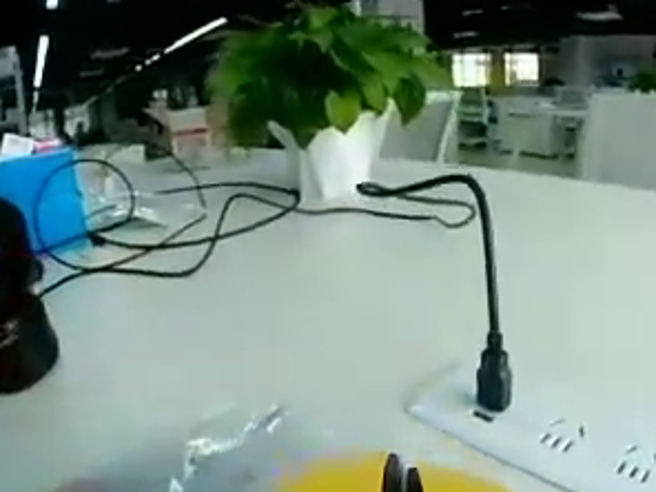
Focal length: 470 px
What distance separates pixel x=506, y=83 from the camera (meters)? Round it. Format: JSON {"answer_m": 5.14}
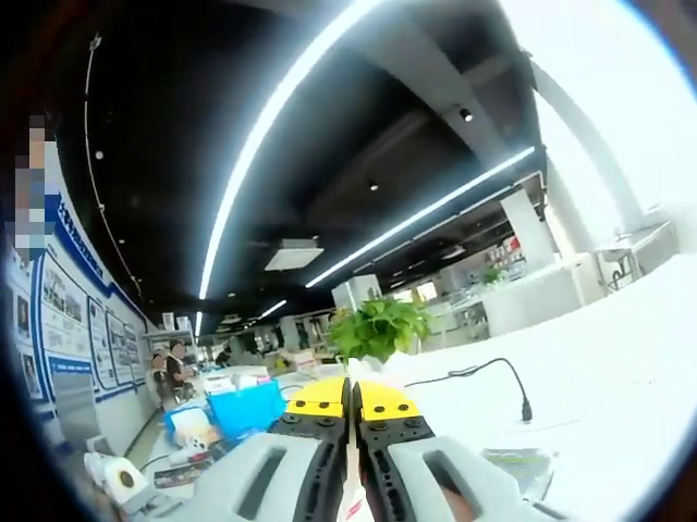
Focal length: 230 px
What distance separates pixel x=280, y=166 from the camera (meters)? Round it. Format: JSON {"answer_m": 2.33}
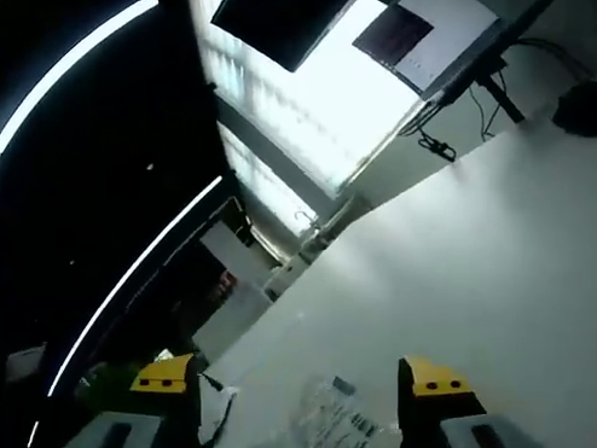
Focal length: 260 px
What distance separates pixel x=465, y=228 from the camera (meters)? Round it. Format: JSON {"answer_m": 0.24}
